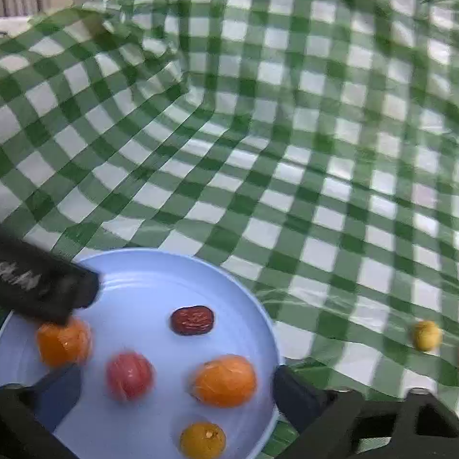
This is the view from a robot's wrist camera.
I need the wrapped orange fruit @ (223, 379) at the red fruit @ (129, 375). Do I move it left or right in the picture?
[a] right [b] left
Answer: [b] left
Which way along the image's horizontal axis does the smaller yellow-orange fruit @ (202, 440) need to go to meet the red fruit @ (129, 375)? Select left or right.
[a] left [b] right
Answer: [a] left
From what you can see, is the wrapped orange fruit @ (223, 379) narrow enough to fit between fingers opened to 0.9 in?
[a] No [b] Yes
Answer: [a] No
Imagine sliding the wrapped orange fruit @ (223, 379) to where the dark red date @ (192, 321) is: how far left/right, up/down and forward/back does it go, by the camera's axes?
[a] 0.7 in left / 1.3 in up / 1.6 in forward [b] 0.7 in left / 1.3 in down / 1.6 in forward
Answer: [a] 0.7 in left / 1.3 in up / 1.6 in forward
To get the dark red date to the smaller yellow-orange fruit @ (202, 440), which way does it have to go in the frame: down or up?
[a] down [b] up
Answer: [a] down
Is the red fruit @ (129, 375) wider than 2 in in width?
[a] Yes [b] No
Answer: [b] No
